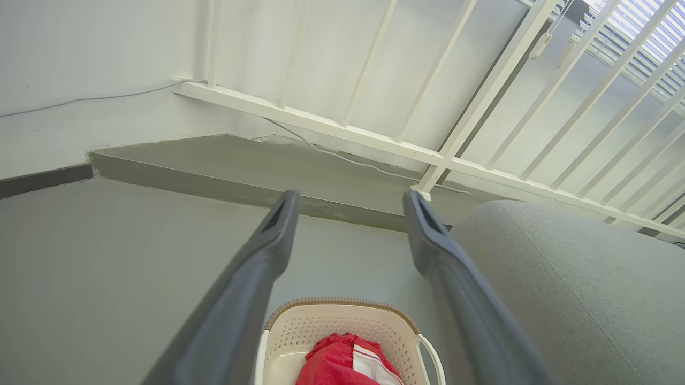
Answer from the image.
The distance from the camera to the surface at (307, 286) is 25.0 in.
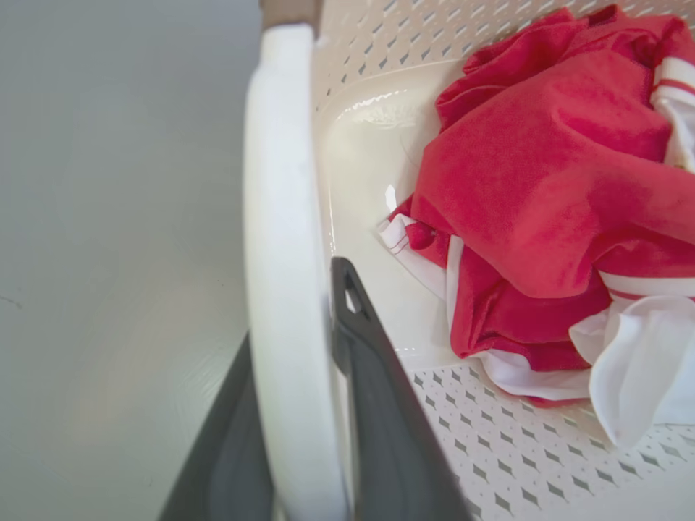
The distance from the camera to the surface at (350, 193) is 8.0 in.
